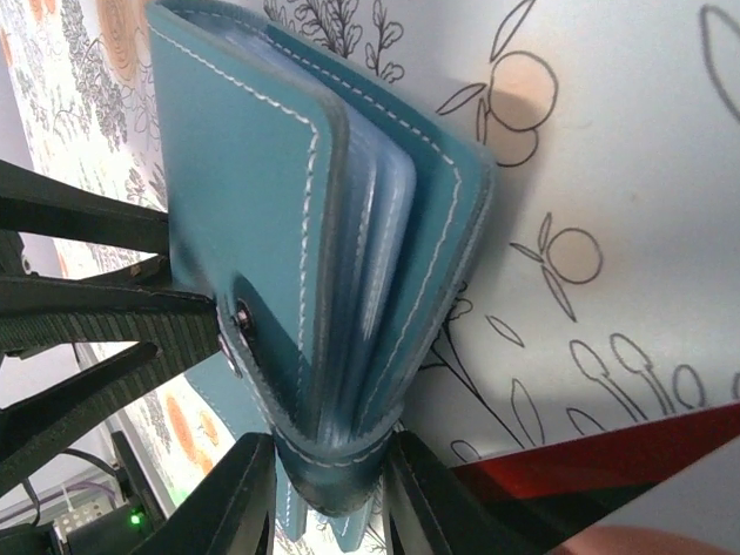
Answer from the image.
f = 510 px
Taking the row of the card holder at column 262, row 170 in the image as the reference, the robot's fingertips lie below it.
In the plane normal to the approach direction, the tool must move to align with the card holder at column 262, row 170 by 0.4 inches to the left and 2.1 inches up.
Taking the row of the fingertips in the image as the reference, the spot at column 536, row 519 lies below it.
